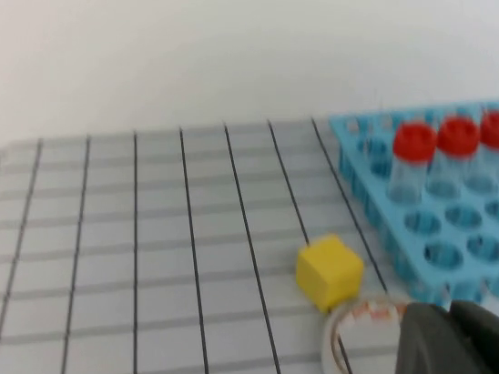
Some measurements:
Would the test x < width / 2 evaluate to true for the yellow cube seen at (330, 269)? no
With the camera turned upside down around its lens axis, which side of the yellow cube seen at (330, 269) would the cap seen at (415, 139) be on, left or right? left
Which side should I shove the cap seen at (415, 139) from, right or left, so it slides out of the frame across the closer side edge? left
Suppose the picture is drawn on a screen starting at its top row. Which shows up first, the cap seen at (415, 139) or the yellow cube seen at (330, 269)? the cap
